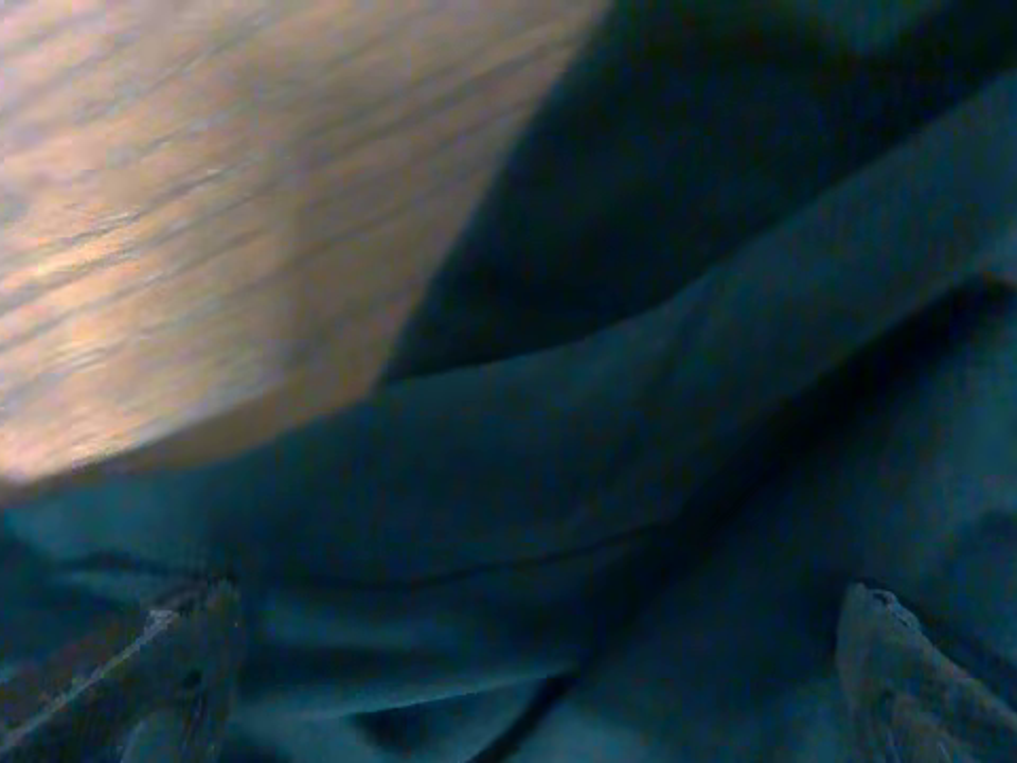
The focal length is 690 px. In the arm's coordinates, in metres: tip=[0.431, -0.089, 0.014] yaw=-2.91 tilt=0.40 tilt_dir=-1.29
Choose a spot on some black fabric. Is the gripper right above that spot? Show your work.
Black fabric: pixel (719, 424)
Going straight down, the gripper lands at: (541, 593)
Offset right in the image ~ 0.028 m
Offset up in the image ~ 0.027 m
Image right, in the arm's axes = (cos(yaw), sin(yaw)) = (cos(-2.91), sin(-2.91)) = (-0.973, -0.230)
Image up, in the arm's axes = (-sin(yaw), cos(yaw)) = (0.230, -0.973)
Move = offset right * image right + offset up * image up = 0.028 * (-0.973, -0.230) + 0.027 * (0.230, -0.973) = (-0.021, -0.033) m
Target = tip + move = (0.431, -0.089) + (-0.021, -0.033) = (0.410, -0.122) m
Distance to move = sqrt((-0.021)**2 + (-0.033)**2) = 0.039 m
Lined up (within 0.02 m)? 0.039 >= 0.02, so no
